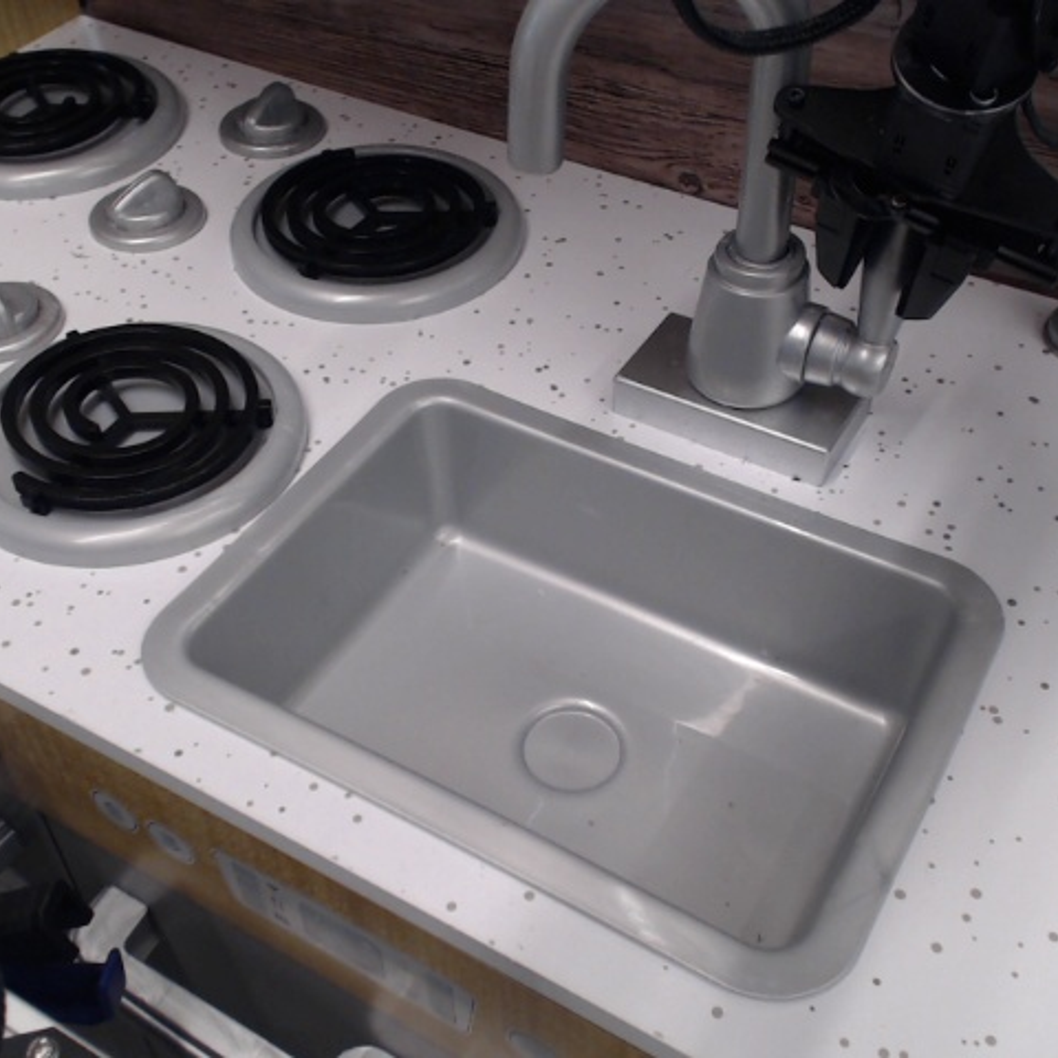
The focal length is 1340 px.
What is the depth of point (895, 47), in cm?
37.6
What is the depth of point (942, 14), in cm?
35.7
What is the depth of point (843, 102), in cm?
42.6
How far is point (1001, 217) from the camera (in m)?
0.407
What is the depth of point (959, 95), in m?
0.367
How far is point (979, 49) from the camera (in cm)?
35.2
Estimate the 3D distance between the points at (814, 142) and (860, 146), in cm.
2.7
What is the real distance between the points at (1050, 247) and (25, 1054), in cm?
35.5
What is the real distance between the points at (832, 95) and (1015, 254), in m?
0.077
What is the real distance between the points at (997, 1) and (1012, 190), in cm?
8.3
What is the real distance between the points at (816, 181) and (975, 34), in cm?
9.8
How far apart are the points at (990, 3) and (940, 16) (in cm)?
2.1
